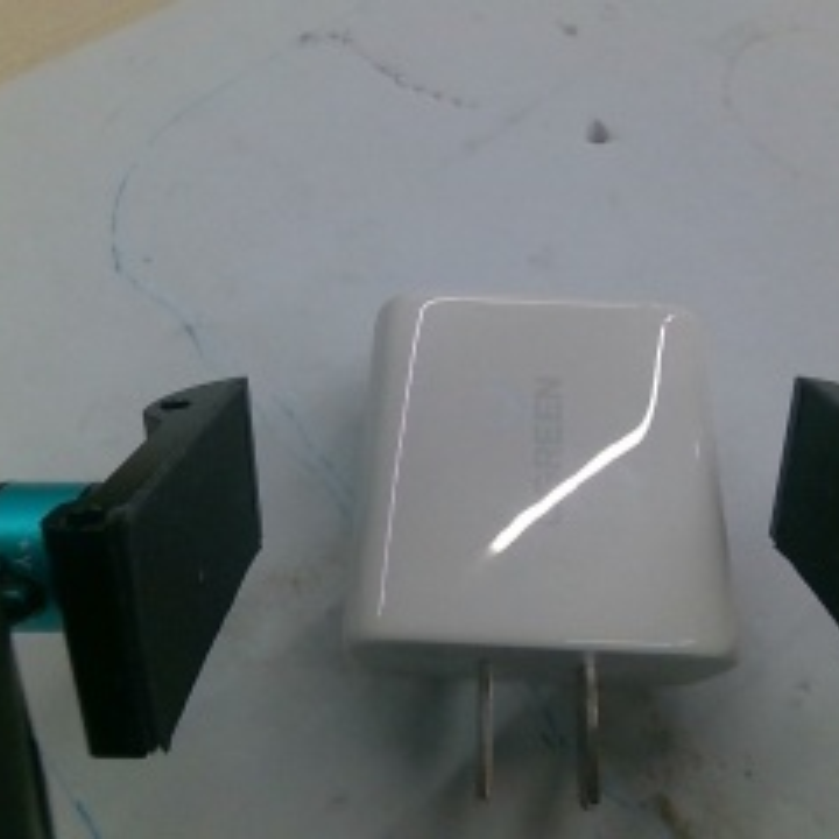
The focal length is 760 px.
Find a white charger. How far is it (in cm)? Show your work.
Position in the image: (543, 480)
Edge pixels: (358, 543), (724, 559)
Size in pixels = √((724 − 358)² + (559 − 543)²) = 366 px
Actual size ≈ 4.5 cm
Distance from the camera = focal length × actual size / size in pixels = 760 × 4.5 / 366 = 9.3 cm
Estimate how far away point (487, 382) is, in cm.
10.2
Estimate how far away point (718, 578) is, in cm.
9.2
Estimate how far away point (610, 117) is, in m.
0.160
